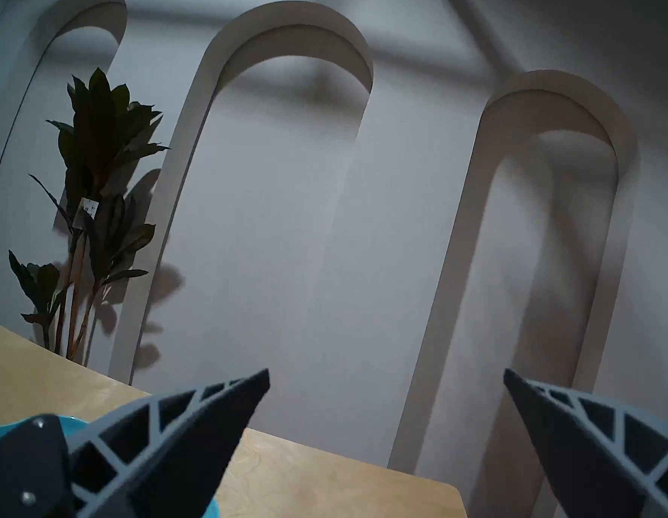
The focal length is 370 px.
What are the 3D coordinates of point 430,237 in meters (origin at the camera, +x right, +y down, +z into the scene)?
(0.395, -0.094, 1.492)

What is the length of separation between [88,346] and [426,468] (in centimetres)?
164.8

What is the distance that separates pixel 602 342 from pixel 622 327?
0.366 ft

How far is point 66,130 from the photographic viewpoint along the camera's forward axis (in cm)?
138.9

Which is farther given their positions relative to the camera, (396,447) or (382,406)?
(396,447)

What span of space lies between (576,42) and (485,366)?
162.6cm

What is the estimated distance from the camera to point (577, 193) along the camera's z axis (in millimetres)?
1623

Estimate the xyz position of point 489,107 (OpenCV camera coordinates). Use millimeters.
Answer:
(753, -758, 1710)

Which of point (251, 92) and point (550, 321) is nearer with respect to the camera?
point (550, 321)

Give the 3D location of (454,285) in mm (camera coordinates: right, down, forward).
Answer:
(553, 121, 1651)

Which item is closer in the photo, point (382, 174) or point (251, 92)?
point (382, 174)

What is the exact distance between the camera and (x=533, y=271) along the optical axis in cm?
161.4

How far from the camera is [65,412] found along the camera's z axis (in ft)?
1.40

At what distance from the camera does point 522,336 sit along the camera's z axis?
1.59 meters

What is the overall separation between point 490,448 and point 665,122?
71.38 inches

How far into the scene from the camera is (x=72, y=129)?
1.46 metres

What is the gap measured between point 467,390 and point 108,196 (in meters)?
1.81

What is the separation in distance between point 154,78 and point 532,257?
196.7cm

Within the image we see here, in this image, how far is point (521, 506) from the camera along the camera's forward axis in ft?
4.96

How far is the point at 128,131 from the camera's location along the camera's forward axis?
146.6 cm

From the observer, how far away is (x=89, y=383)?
0.53 m
